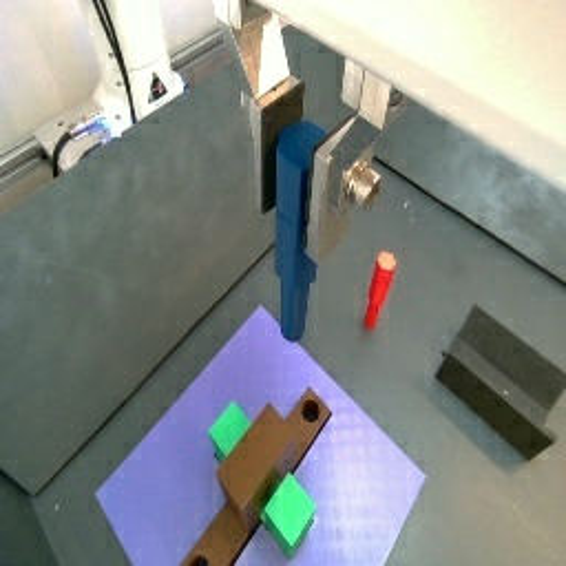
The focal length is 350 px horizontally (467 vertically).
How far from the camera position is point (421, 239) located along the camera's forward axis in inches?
21.99

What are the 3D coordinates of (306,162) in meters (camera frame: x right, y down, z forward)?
(0.011, -0.035, 0.131)

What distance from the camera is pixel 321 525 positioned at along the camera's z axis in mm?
318

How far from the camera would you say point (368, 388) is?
0.439m

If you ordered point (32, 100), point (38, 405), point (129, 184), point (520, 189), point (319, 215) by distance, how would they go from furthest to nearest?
1. point (32, 100)
2. point (520, 189)
3. point (129, 184)
4. point (38, 405)
5. point (319, 215)

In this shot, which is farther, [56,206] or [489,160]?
[489,160]

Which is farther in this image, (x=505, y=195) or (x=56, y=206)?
(x=505, y=195)

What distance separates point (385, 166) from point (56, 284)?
545mm

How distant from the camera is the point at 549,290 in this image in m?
0.508

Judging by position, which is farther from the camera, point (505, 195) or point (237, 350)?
point (505, 195)

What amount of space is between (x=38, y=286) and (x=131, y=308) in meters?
0.099

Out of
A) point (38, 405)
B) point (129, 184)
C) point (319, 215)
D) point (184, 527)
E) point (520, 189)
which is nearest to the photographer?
point (319, 215)

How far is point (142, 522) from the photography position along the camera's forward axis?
1.049ft

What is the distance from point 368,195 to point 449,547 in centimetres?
36.1

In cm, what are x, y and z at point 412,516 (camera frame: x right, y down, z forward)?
(14.6, 18.6, 37.0)

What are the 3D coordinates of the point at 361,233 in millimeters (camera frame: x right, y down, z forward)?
(139, -64, 565)

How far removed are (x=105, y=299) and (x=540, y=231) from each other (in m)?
0.621

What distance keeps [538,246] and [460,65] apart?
58.7 centimetres

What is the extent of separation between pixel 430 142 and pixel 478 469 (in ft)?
1.314

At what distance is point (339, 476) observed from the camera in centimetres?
33.8

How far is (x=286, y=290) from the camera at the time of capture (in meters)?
0.182

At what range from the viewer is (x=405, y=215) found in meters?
0.584

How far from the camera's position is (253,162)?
525 mm
